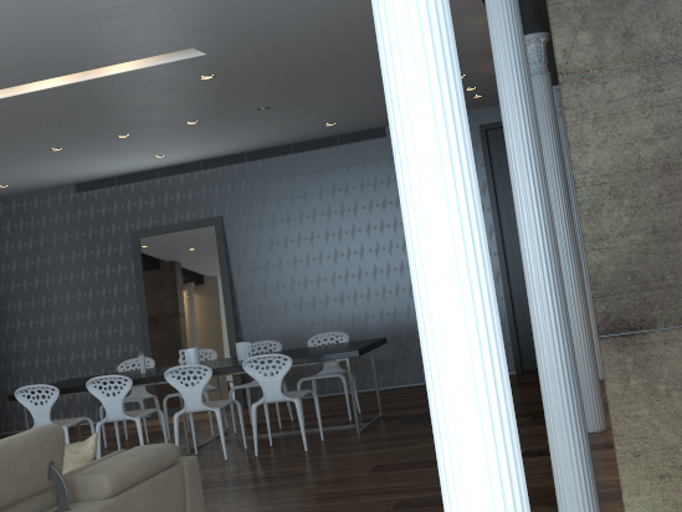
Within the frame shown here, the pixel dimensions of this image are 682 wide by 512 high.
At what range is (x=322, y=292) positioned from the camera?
12.9 metres

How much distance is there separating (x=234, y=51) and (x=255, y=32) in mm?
486

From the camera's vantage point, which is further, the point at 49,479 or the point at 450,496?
the point at 49,479

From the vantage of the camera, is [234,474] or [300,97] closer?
[234,474]

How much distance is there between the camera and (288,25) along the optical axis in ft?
22.9

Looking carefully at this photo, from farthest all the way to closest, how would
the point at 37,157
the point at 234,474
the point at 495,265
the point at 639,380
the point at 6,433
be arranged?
the point at 6,433
the point at 495,265
the point at 37,157
the point at 234,474
the point at 639,380

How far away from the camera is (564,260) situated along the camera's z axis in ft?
26.2

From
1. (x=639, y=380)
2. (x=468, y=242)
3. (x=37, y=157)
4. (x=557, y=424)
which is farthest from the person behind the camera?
(x=37, y=157)

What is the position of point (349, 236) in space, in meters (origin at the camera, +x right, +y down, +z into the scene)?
(0.10, -0.22, 12.82)

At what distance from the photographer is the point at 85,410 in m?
13.7

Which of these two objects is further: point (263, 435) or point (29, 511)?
point (263, 435)

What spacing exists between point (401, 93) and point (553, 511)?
4.00 meters

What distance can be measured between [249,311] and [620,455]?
9122 mm

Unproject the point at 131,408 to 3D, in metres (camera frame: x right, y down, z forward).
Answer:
(-2.60, 1.88, 13.52)

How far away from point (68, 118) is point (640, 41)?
5.91m

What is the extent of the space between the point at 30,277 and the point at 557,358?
394 inches

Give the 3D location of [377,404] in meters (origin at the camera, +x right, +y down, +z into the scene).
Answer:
(0.37, 1.54, 11.40)

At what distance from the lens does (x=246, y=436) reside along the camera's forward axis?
33.6 feet

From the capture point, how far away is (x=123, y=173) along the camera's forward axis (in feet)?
43.8

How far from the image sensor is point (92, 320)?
44.7ft

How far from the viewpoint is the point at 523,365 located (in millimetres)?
12467

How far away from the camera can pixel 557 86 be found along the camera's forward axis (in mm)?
10832

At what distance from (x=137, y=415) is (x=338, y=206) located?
4267 mm
